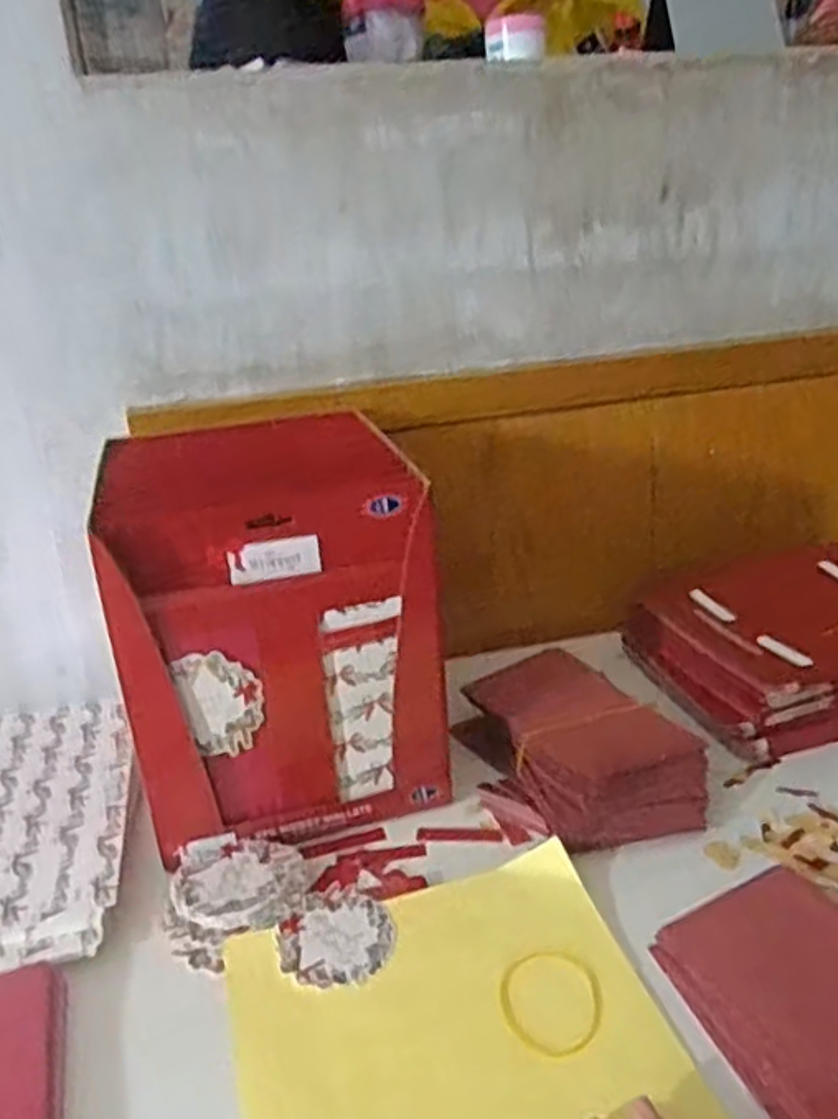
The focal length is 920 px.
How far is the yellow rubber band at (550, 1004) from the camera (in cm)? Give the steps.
Opposite edges: (550, 952), (550, 1057)
Physical size: about 5.6 cm
Apparent size = 1057 - 952 = 105 px
Distance from the camera = focal length * physical size / apparent size = 920 * 5.6 / 105 = 49.1 cm
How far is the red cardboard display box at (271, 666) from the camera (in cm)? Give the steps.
Opposite edges: (236, 423), (317, 837)
Physical size: about 29.4 cm
Apparent size = sqrt((317 - 236)^2 + (837 - 423)^2) = 422 px
Distance from the camera = focal length * physical size / apparent size = 920 * 29.4 / 422 = 64.1 cm
